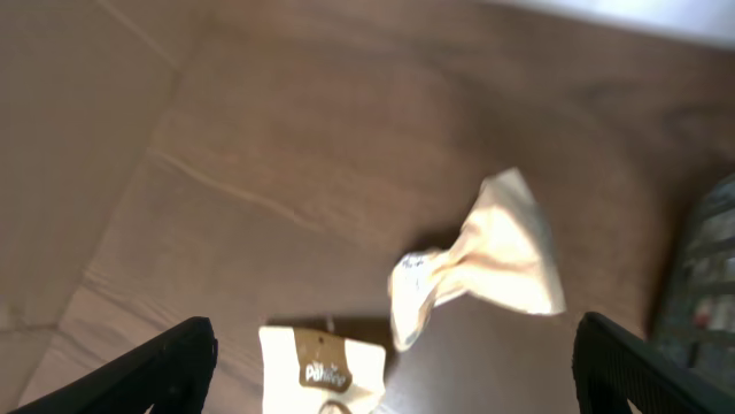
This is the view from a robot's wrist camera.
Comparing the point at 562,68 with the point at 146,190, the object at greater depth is the point at 146,190.
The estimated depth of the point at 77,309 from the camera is 488 millimeters.
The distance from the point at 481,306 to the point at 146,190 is 458 millimeters.
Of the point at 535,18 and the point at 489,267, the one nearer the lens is the point at 489,267.
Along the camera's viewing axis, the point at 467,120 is 447 millimeters out.
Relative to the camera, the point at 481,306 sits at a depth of 401 millimeters.
